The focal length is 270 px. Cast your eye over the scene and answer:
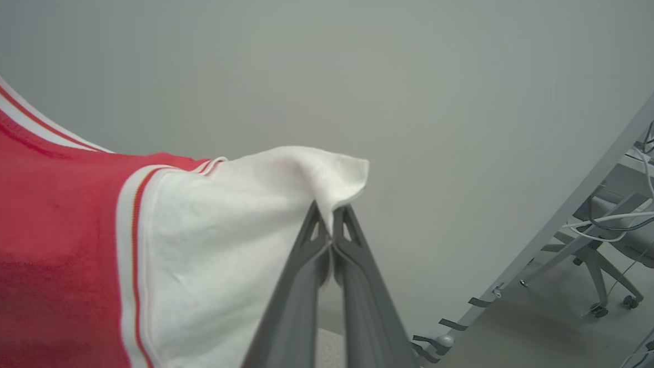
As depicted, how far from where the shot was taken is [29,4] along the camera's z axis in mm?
457

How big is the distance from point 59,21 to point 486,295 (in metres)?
1.003

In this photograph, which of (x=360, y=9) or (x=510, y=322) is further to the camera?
(x=510, y=322)

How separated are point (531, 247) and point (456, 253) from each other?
5.28 inches

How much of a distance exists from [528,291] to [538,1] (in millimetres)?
1564

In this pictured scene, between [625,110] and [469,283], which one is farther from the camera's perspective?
[469,283]

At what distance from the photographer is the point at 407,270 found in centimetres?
59.0

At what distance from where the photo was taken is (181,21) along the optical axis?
43.0 centimetres

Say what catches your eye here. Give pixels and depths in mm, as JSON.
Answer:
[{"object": "office chair", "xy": [627, 245], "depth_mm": 1321}]

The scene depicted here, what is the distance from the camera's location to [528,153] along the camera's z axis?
1.436 ft

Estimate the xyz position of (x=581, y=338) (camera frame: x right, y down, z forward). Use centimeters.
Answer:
(118.2, 71.6, 123.6)

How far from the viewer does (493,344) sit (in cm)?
108.1

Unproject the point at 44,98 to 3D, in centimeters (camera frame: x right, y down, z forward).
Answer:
(-61.3, -18.6, 55.0)

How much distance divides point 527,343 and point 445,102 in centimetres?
124.3

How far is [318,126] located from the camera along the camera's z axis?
1.556 ft

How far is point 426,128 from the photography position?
44.5 cm

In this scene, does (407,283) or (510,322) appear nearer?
(407,283)

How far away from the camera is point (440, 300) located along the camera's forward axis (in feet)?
2.022
